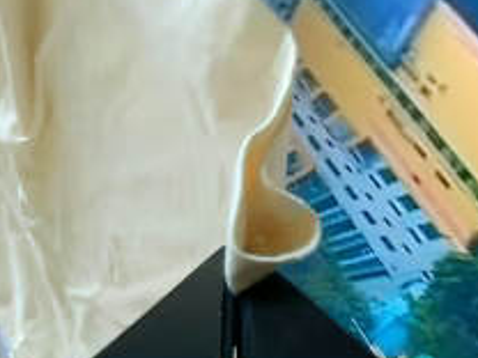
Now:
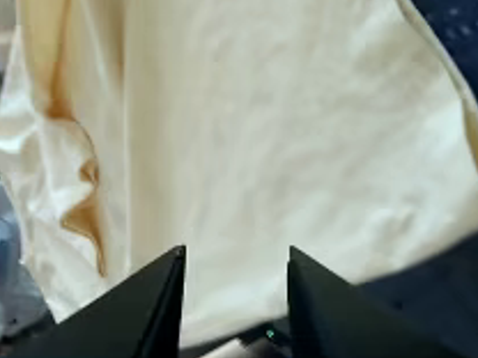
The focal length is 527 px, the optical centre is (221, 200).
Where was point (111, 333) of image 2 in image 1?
on the gripper
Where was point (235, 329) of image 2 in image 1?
out of view
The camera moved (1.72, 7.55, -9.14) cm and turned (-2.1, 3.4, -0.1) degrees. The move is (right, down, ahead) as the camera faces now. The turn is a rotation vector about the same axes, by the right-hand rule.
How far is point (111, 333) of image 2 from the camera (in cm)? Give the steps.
Match in image 1: it moves with the camera, so can't triangulate
Estimated depth ≈ 10.8 cm
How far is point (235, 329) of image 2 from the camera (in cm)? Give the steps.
Match in image 1: out of view, so can't triangulate
Estimated depth ≈ 33.9 cm
